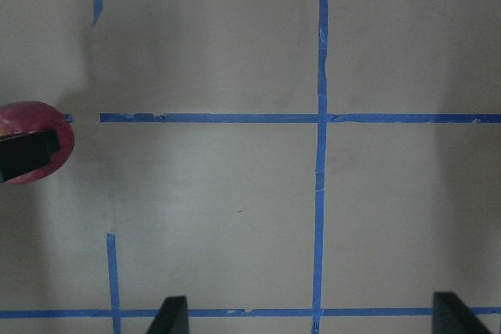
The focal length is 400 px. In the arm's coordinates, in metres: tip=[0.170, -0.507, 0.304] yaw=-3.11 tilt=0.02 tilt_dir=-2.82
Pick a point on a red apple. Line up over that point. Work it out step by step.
Red apple: pixel (19, 117)
Going straight down, the gripper lands at: (283, 180)
Offset right in the image: about -0.230 m
Offset up in the image: about 0.079 m
Image right, in the arm's axes = (cos(yaw), sin(yaw)) = (cos(-3.11), sin(-3.11)) = (-1.000, -0.032)
Image up, in the arm's axes = (-sin(yaw), cos(yaw)) = (0.032, -1.000)
Move = offset right * image right + offset up * image up = -0.230 * (-1.000, -0.032) + 0.079 * (0.032, -1.000) = (0.233, -0.072) m
Target = tip + move = (0.170, -0.507) + (0.233, -0.072) = (0.403, -0.579) m
Length of the move = sqrt(0.233^2 + (-0.072)^2) = 0.244 m
Lined up already (within 0.02 m)? 0.244 >= 0.02, so no
